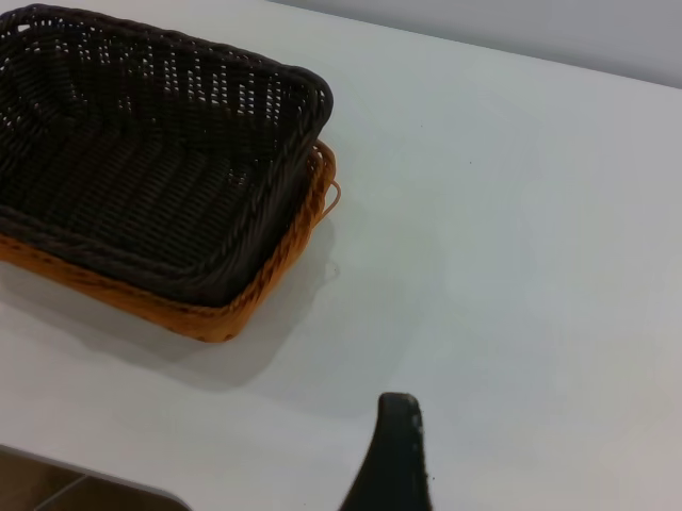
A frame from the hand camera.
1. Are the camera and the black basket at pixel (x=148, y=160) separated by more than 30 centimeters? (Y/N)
Y
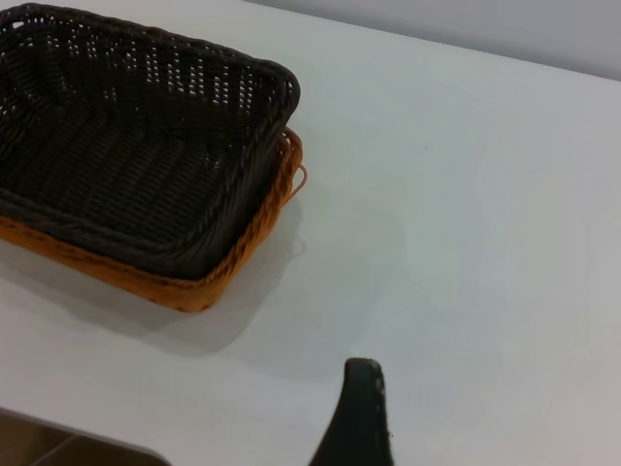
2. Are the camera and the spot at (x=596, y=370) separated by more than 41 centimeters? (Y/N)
Y
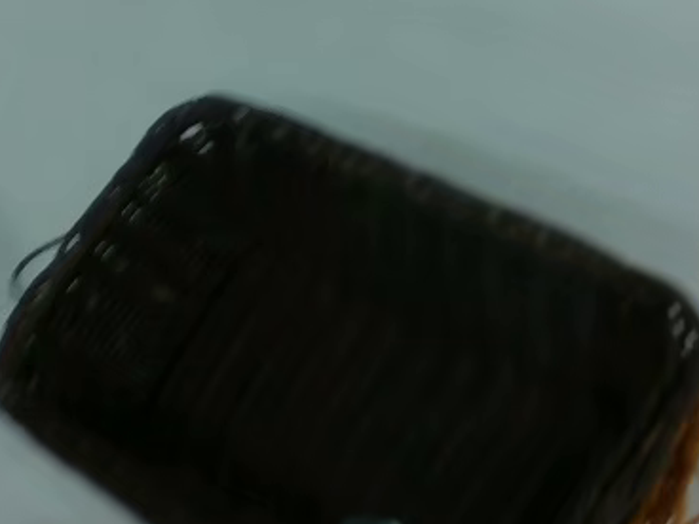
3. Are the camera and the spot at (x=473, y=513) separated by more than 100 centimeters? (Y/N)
N
